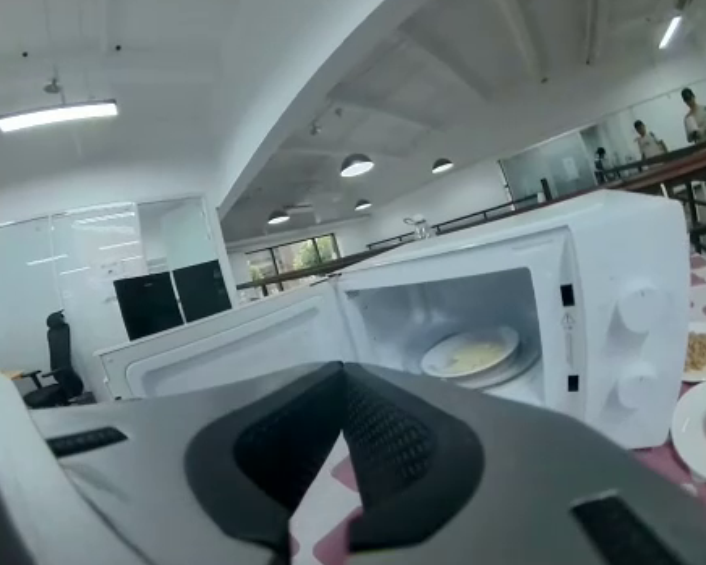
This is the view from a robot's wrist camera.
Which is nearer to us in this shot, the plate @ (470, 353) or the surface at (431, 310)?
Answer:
the plate @ (470, 353)
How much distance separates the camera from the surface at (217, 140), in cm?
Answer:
254.2 centimeters
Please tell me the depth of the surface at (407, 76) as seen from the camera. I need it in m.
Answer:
2.584 meters
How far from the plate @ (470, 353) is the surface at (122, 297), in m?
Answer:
1.698 meters
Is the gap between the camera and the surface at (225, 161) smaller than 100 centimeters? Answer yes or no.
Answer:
no
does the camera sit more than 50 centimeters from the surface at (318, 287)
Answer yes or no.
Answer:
no
